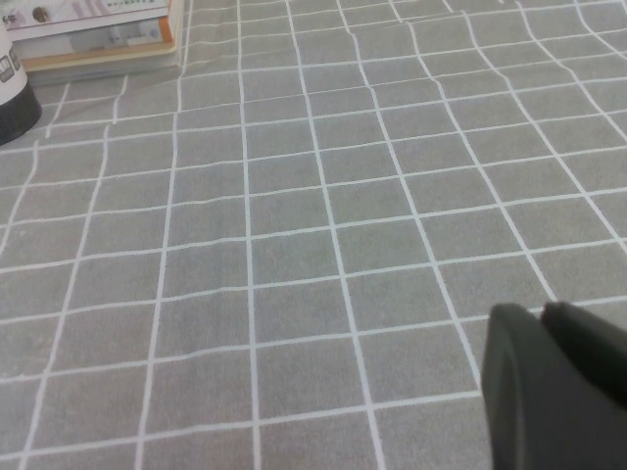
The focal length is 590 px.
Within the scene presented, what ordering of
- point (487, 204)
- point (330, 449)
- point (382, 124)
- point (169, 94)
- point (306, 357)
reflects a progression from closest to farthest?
1. point (330, 449)
2. point (306, 357)
3. point (487, 204)
4. point (382, 124)
5. point (169, 94)

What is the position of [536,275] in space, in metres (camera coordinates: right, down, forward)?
(0.109, 0.016, 0.282)

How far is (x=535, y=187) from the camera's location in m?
0.33

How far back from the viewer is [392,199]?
0.33 meters

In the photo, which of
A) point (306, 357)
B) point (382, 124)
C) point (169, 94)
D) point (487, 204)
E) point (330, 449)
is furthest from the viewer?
point (169, 94)

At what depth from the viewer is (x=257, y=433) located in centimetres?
23.6

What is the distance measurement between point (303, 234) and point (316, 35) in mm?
242

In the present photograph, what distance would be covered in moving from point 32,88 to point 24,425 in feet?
1.04

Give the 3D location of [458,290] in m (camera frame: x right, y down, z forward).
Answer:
(0.072, 0.023, 0.280)

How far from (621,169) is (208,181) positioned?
0.24 meters

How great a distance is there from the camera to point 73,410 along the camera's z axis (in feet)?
0.83

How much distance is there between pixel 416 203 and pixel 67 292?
0.19 m

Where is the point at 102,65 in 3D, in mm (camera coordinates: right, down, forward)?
(-158, -138, 465)

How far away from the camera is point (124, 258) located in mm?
319

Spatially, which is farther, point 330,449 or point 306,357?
point 306,357

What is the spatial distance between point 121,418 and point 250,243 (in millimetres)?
112

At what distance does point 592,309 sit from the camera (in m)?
0.27

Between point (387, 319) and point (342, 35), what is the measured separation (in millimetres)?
300

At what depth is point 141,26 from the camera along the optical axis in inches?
17.78

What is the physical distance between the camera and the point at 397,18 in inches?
19.77

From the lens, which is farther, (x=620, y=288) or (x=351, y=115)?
(x=351, y=115)

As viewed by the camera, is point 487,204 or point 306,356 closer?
point 306,356

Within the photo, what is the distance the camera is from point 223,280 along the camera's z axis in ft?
0.98
